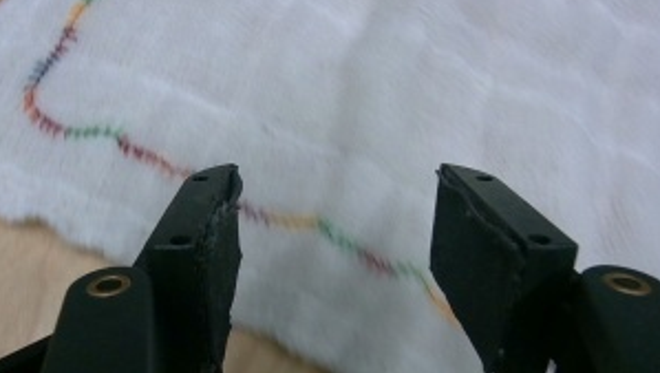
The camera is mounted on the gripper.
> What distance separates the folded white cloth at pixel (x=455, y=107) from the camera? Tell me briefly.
The folded white cloth at pixel (x=455, y=107) sits 5.9in from the camera.
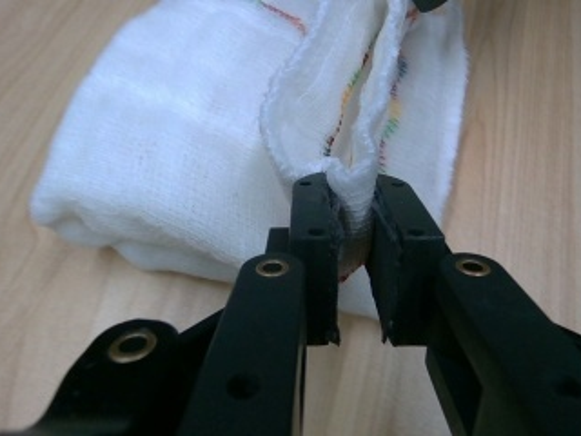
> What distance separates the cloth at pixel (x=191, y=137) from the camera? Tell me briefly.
The cloth at pixel (x=191, y=137) sits 5.2in from the camera.
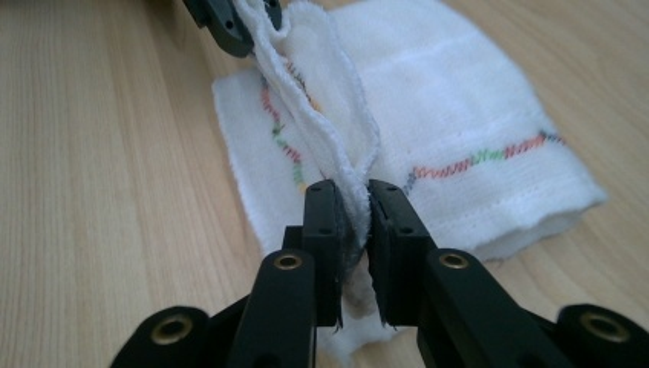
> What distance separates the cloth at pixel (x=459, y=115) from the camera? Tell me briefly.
The cloth at pixel (x=459, y=115) sits 5.5in from the camera.
